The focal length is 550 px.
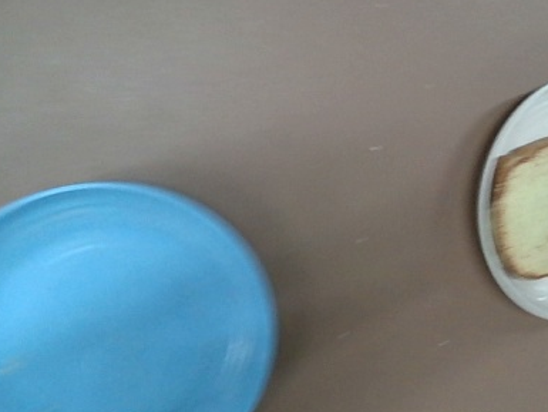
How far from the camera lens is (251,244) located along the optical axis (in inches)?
14.94

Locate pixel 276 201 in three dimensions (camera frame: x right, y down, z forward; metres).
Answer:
(0.003, -0.003, 0.381)

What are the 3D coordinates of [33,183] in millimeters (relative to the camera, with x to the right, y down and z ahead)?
(-141, -13, 345)

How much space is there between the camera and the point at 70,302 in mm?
350

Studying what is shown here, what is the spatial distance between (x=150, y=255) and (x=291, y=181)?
104mm

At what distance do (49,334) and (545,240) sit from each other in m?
0.359

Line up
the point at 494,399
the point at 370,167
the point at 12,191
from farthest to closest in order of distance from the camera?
the point at 494,399, the point at 370,167, the point at 12,191

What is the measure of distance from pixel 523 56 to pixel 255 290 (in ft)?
0.894

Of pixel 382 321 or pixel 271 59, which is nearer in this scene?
pixel 271 59

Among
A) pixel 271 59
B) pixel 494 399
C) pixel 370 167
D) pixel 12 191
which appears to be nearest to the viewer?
pixel 12 191

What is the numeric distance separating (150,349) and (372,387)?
0.168m

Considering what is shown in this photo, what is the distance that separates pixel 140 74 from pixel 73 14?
0.160ft

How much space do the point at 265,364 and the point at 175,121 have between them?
0.169m

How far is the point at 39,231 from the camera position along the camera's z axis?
337mm

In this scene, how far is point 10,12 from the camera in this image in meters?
0.333

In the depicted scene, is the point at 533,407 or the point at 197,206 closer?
the point at 197,206

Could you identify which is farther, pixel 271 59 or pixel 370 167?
pixel 370 167

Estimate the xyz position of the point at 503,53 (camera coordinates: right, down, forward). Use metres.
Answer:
(0.176, -0.118, 0.409)

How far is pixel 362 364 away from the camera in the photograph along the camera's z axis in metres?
0.410

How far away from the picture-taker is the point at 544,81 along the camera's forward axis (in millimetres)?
421

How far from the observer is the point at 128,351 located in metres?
0.362

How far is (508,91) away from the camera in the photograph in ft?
1.358

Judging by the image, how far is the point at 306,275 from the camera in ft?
1.286
